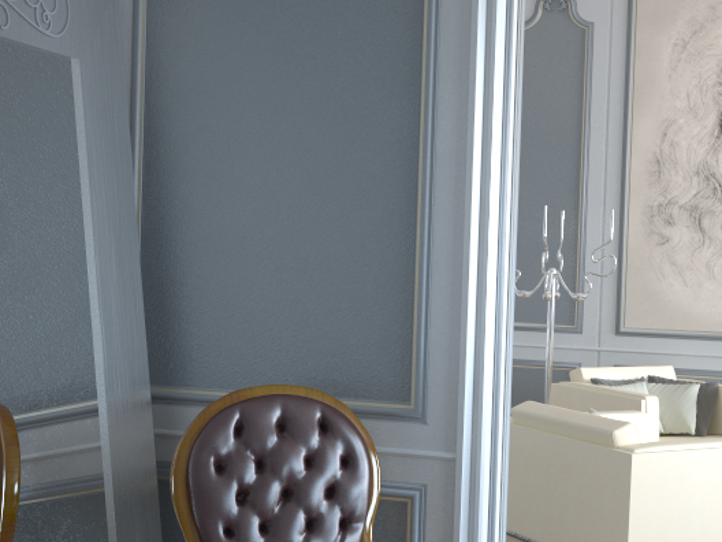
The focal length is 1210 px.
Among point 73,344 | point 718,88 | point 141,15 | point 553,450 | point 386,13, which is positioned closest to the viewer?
point 73,344

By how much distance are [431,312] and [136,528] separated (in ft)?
2.90

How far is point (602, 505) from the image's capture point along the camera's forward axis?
389cm

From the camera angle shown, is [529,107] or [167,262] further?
[529,107]

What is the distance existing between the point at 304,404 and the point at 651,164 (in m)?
3.96

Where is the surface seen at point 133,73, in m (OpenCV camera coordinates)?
(-0.59, -0.51, 3.17)

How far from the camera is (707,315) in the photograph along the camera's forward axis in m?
6.25

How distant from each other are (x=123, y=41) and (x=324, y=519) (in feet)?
4.42

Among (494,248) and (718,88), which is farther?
(718,88)

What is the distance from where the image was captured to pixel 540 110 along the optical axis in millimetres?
6501

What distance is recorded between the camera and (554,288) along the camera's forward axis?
19.6 ft

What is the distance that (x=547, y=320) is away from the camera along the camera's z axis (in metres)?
5.98

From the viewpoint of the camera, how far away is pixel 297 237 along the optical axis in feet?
9.99

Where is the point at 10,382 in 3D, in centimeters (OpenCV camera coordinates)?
(-72, 23, 253)

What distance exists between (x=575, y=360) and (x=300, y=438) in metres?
3.88

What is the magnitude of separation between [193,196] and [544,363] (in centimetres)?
372

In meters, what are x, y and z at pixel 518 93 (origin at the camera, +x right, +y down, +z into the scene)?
(0.41, -0.46, 3.11)

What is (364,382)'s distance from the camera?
2993mm

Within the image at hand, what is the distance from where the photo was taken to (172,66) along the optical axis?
10.3ft

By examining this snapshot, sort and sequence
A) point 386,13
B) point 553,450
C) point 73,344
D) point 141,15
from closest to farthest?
point 73,344, point 386,13, point 141,15, point 553,450

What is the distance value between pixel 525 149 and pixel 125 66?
3668mm

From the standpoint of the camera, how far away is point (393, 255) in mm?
2968
